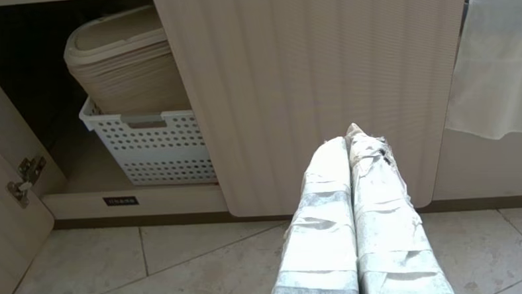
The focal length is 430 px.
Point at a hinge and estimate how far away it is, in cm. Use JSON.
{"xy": [30, 168], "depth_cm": 85.2}
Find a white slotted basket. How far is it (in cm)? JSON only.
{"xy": [154, 143], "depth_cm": 83.8}
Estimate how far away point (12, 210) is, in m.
0.808
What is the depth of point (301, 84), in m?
0.650
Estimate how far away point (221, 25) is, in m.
0.579
